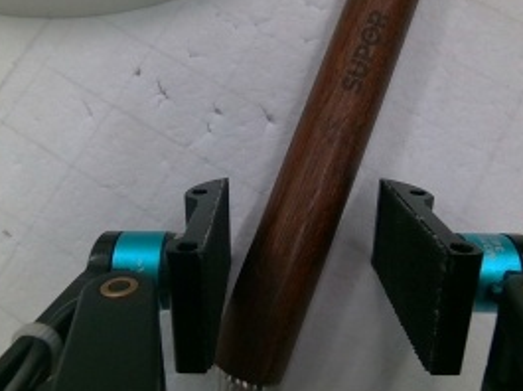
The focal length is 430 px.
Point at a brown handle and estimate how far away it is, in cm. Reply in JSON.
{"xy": [295, 232], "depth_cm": 9.7}
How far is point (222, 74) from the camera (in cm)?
12.0
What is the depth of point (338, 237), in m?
0.111
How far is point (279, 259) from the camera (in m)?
0.096
